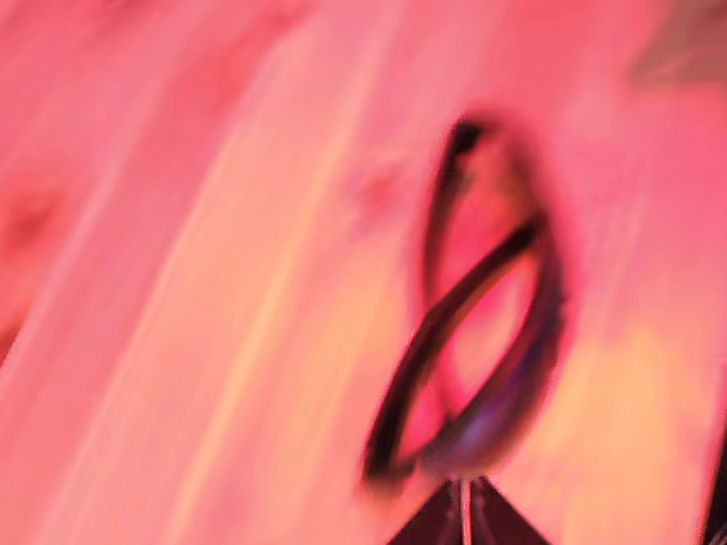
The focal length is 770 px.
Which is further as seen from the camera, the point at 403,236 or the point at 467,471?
the point at 403,236

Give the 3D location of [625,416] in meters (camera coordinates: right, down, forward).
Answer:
(0.092, 0.050, 0.260)

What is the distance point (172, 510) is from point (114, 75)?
20.4 cm

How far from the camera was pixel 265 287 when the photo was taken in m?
0.31

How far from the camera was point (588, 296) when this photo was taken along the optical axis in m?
0.28

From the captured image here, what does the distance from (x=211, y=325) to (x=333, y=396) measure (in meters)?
0.06

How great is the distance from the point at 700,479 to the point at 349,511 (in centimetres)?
12.1

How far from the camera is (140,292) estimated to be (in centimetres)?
32.3

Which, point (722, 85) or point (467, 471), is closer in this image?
point (467, 471)

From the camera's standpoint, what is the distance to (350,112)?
1.116ft

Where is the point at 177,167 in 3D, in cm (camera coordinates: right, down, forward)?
(-7.9, -4.5, 34.6)

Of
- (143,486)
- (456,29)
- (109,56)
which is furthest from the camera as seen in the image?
(109,56)

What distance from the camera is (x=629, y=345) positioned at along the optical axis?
0.27 meters

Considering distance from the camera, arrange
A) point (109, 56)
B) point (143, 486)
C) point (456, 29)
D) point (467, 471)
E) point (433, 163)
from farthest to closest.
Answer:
point (109, 56) > point (456, 29) > point (433, 163) > point (143, 486) > point (467, 471)

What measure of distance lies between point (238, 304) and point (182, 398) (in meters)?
0.04

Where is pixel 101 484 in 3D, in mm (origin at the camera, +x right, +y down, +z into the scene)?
(-97, 79, 291)

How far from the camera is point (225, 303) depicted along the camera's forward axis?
0.31 m

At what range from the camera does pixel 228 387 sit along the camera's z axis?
0.976 feet

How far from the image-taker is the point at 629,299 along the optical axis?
0.911 ft

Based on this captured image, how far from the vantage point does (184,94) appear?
0.36m

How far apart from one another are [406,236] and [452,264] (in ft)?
0.07
